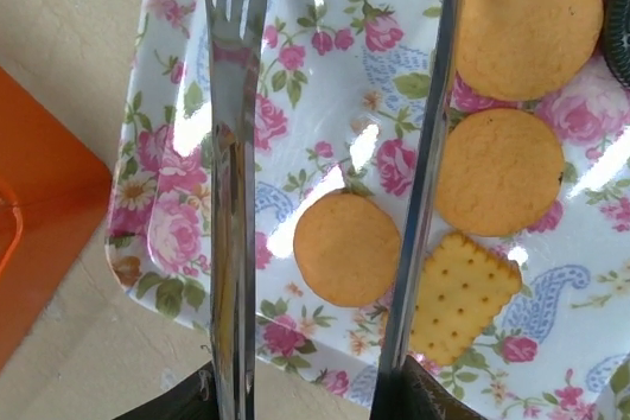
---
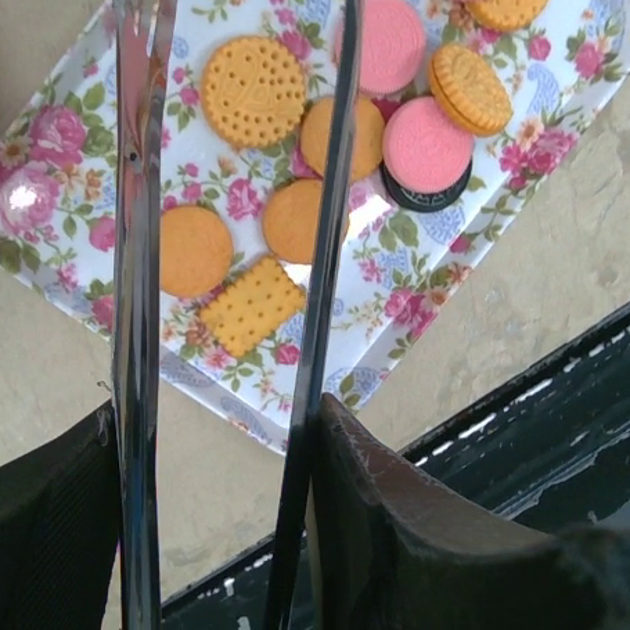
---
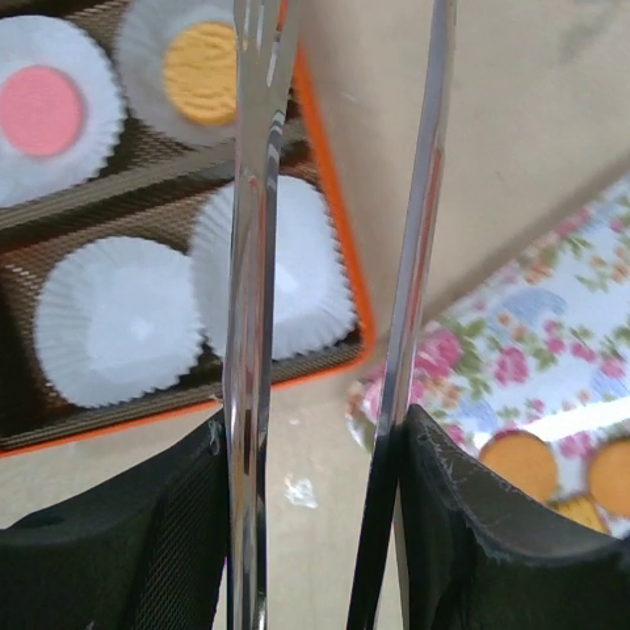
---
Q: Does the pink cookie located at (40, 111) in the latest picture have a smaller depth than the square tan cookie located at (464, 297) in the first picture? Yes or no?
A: No.
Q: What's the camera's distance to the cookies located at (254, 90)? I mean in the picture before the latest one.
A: 26.4 cm.
